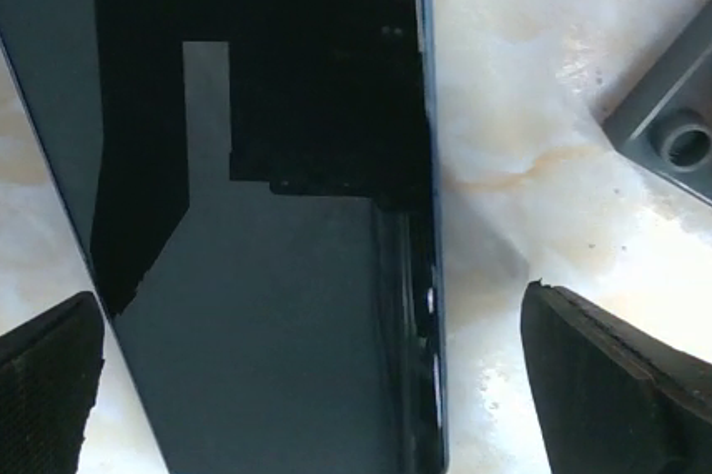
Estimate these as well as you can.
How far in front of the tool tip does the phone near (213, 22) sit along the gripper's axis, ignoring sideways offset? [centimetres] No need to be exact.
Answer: 2
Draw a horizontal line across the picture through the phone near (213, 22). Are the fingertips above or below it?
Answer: below
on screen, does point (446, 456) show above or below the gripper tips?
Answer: below
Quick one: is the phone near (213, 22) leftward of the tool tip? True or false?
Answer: true
